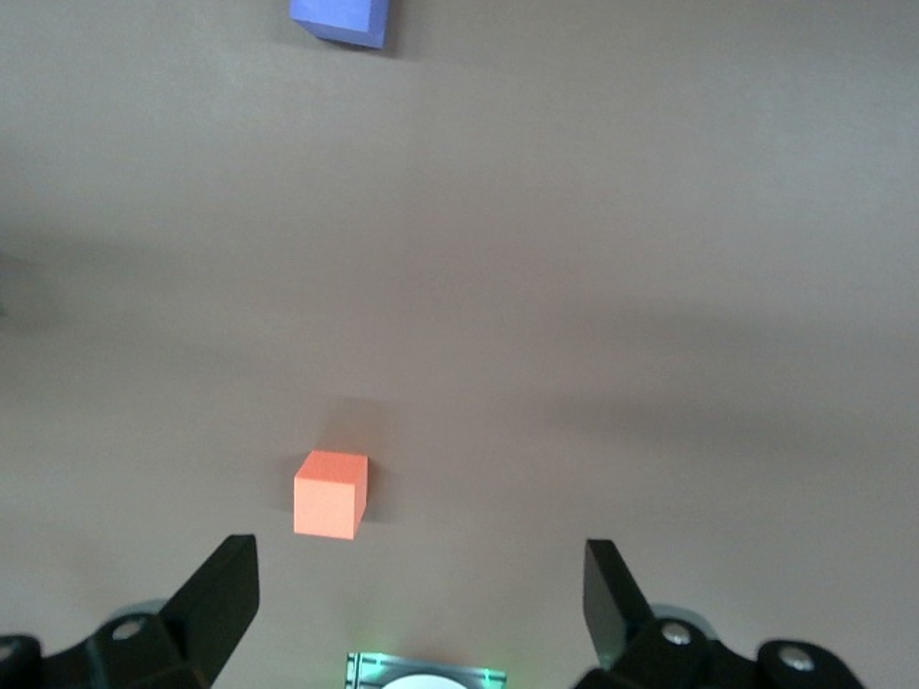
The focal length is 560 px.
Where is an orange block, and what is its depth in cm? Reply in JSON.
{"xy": [330, 481], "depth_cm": 53.8}
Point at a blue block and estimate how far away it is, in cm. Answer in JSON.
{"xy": [355, 22], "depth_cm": 41.0}
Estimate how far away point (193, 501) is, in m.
0.617
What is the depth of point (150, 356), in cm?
56.6
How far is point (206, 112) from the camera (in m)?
0.492
